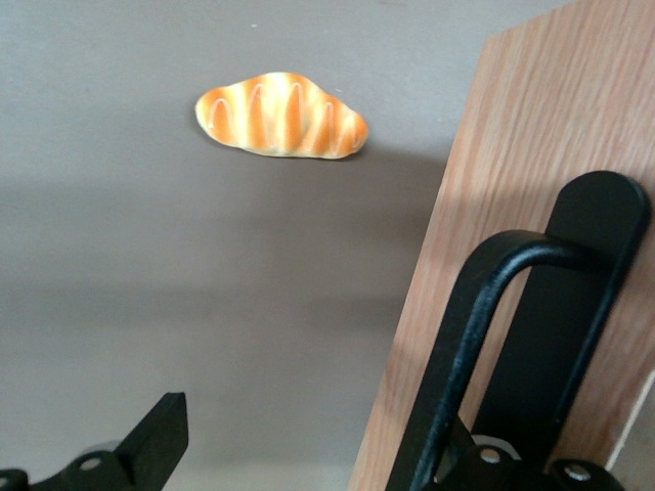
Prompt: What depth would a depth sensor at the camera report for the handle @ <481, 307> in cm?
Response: 10.3 cm

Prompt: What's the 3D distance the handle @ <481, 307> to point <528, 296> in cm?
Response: 3.8 cm

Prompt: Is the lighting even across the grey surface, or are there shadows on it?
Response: There are soft shadows

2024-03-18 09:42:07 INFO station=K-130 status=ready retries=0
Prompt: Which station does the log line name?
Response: K-130

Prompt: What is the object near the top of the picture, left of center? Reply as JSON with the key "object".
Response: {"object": "toy bread loaf"}

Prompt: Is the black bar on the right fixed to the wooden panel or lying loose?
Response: Fixed to the panel

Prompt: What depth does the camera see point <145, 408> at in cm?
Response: 37.1 cm

